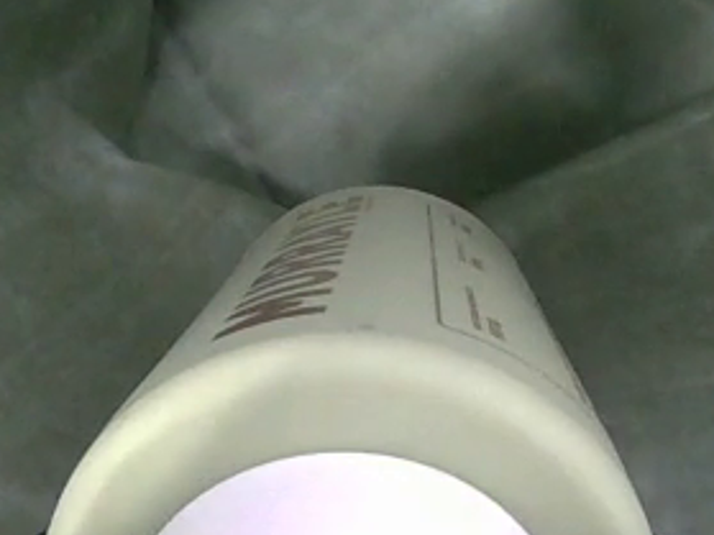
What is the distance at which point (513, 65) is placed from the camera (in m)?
0.367

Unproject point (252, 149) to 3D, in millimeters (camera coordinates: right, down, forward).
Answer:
(-39, -42, 381)

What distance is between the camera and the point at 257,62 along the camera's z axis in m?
0.376

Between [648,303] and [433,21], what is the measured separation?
0.149 m

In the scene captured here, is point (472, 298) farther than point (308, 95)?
No

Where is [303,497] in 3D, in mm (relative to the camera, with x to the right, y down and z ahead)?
(-5, 22, 93)

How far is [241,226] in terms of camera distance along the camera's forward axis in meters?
0.328

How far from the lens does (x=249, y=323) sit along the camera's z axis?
0.114 metres

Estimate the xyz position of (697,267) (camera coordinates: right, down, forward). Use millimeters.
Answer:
(90, 0, 268)

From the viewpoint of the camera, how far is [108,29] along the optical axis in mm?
337

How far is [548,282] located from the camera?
0.295 m

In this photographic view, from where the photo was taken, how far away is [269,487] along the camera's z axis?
96 mm

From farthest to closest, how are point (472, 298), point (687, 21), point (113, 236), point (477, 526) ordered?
point (687, 21) > point (113, 236) > point (472, 298) > point (477, 526)

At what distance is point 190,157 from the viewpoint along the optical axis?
0.382 meters

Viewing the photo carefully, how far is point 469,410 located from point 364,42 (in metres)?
0.288

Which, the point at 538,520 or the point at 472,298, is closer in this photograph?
the point at 538,520

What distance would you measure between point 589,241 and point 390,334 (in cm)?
21.2

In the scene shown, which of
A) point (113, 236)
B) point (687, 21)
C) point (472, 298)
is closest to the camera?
point (472, 298)

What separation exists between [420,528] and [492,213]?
0.848 feet

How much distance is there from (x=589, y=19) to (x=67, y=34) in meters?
0.175

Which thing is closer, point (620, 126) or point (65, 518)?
point (65, 518)

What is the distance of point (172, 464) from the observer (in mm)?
102

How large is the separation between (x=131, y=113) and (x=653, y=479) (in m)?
0.238
